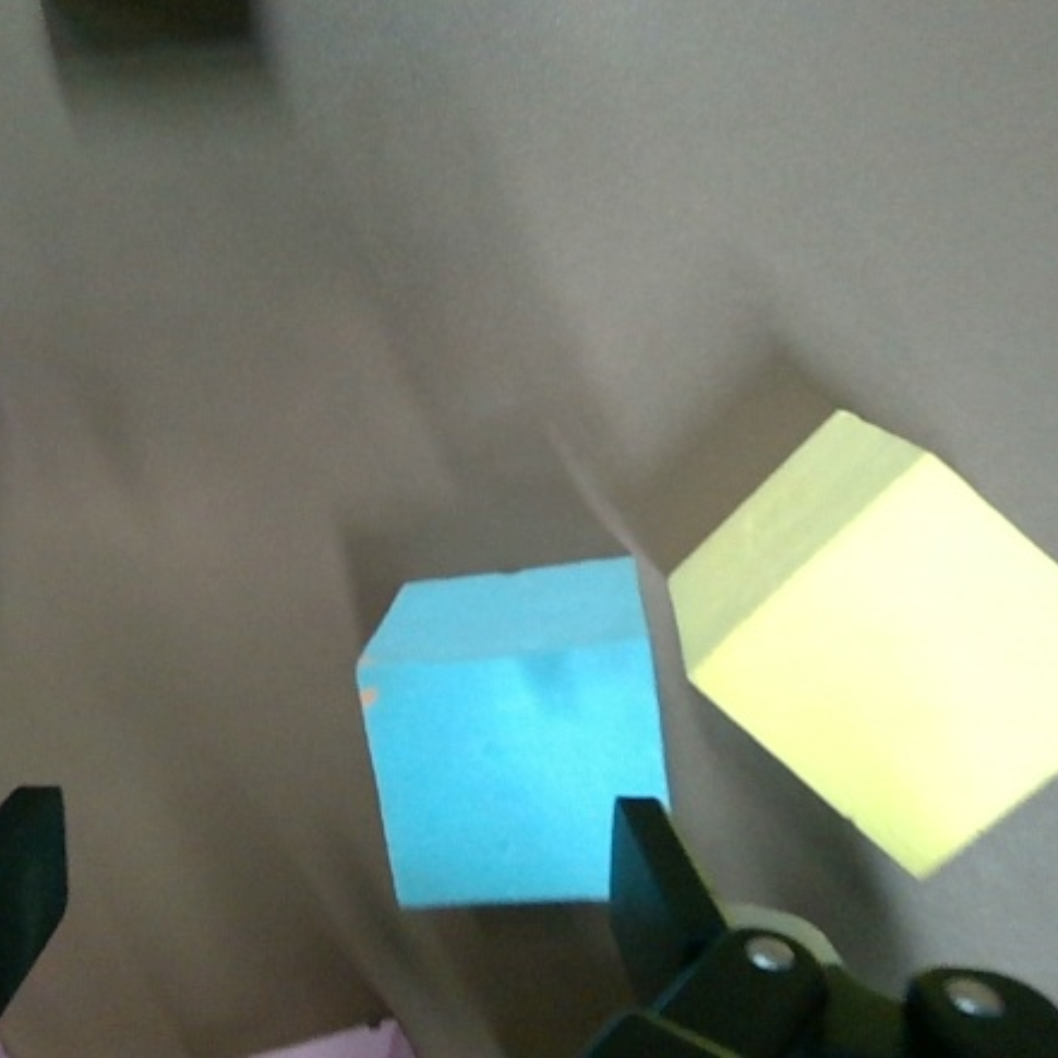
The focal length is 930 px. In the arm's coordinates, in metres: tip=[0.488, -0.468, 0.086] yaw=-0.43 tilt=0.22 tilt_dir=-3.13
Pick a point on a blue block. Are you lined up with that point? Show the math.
Blue block: pixel (514, 728)
Spot straight below the gripper: (386, 746)
Offset right in the picture ≈ 0.028 m
Offset up in the picture ≈ 0.006 m
Picture right, in the arm's axes = (cos(yaw), sin(yaw)) = (cos(-0.43), sin(-0.43)) = (0.909, -0.417)
Picture up, in the arm's axes = (-sin(yaw), cos(yaw)) = (0.417, 0.909)
Move = offset right * picture right + offset up * picture up = 0.028 * (0.909, -0.417) + 0.006 * (0.417, 0.909) = (0.028, -0.006) m
Goal = tip + move = (0.488, -0.468) + (0.028, -0.006) = (0.516, -0.474) m
Length of the move = sqrt(0.028^2 + (-0.006)^2) = 0.029 m
Lined up (within 0.02 m)? 0.029 >= 0.02, so no
